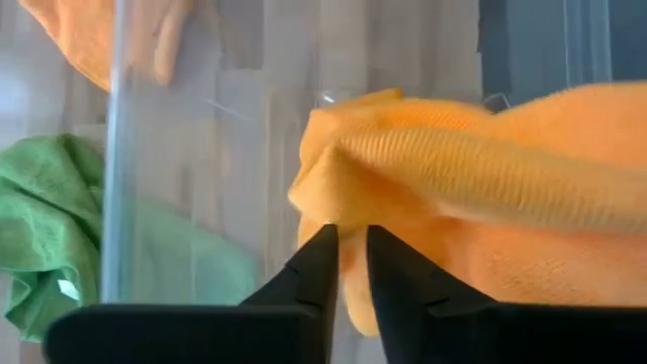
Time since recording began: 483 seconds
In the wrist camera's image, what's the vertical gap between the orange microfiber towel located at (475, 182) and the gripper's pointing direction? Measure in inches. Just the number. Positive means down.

-0.9

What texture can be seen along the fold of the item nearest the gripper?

Fine ribbed lines

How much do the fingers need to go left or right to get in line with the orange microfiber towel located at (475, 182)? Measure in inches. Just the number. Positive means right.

+1.4

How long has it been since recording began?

483 seconds

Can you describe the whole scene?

A black two-fingered gripper reaches in from the bottom towards a large orange cloth on the right. A green cloth and another orange cloth are on the left, partly seen through the side of a clear plastic container. The surface below is greyish with a wood-like look, and there is a dark blue-grey area at the top right.

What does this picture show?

A black gripper is close to a crumpled orange cloth, with a clear plastic container and other cloths around it.

